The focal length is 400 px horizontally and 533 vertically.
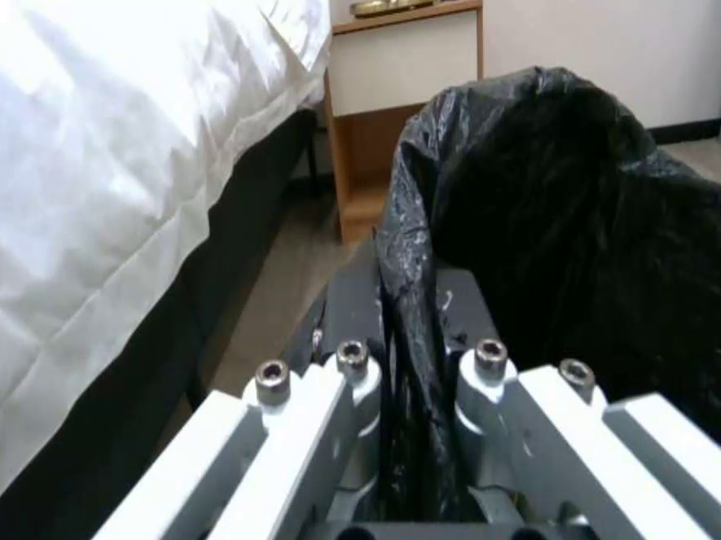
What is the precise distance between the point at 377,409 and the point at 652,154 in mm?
179

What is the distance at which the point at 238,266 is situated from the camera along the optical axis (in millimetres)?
663

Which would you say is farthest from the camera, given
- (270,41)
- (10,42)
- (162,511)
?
(270,41)

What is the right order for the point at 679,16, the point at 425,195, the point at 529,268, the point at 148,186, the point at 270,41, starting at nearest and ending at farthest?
the point at 425,195 → the point at 529,268 → the point at 148,186 → the point at 270,41 → the point at 679,16

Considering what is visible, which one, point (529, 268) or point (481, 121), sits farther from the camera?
point (529, 268)

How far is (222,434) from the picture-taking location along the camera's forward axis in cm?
7.4

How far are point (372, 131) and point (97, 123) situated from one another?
114.9cm

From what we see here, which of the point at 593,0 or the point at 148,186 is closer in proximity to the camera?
the point at 148,186

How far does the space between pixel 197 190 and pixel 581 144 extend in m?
0.348

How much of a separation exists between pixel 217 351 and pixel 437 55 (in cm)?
73.6

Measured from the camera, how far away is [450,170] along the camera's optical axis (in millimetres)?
145

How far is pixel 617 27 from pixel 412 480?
1532 mm

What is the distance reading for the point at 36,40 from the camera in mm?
244

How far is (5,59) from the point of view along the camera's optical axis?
221 millimetres

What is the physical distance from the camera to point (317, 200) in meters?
1.445

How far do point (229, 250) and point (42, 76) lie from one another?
39.0 cm

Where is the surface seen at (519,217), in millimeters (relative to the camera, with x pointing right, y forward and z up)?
(75, 187, 19)

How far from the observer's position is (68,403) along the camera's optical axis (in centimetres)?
25.0

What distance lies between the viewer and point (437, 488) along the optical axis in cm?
9.2

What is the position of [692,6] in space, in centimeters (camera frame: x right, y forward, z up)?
(102.5, 120.4, 61.2)

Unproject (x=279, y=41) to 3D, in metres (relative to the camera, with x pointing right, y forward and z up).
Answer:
(-0.152, 0.732, 0.321)

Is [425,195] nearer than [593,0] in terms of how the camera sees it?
Yes

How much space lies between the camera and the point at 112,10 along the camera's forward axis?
1.055ft
